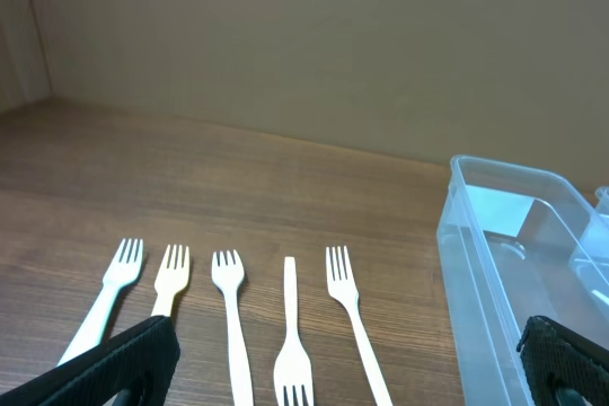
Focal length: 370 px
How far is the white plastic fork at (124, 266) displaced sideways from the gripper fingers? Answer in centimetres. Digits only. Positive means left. 20.0
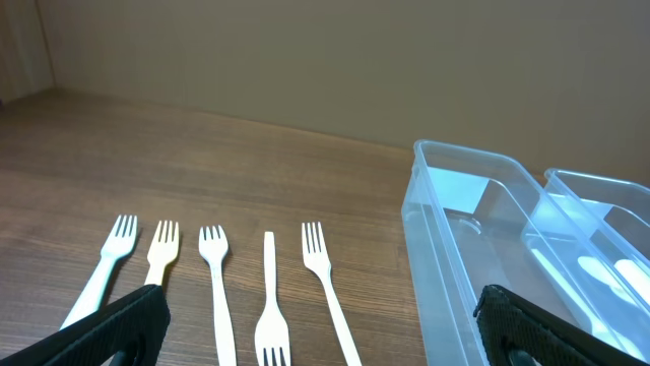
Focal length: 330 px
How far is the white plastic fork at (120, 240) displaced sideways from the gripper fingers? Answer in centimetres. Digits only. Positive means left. 20.0
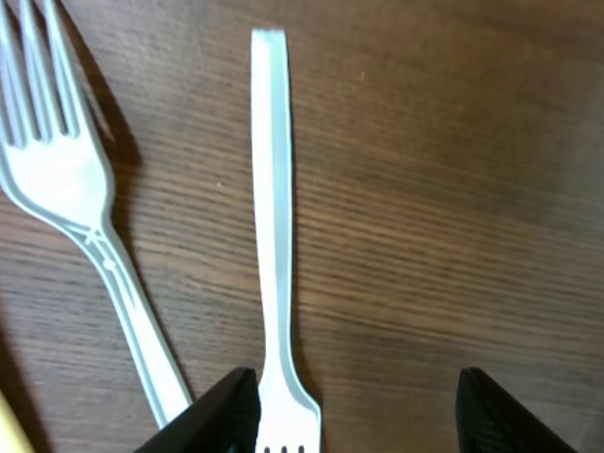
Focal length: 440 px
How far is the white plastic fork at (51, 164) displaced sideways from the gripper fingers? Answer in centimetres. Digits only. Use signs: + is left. 8.4
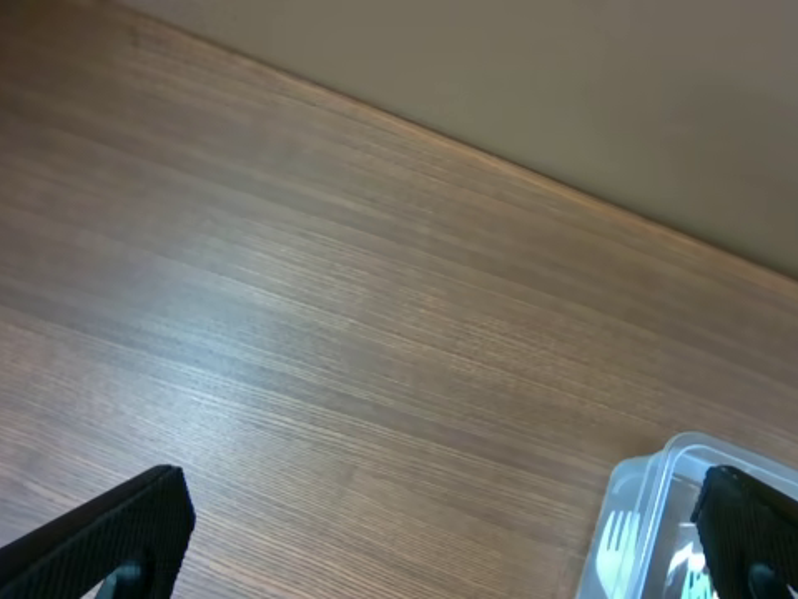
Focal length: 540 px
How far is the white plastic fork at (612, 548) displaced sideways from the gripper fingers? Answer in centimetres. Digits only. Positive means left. -11.7
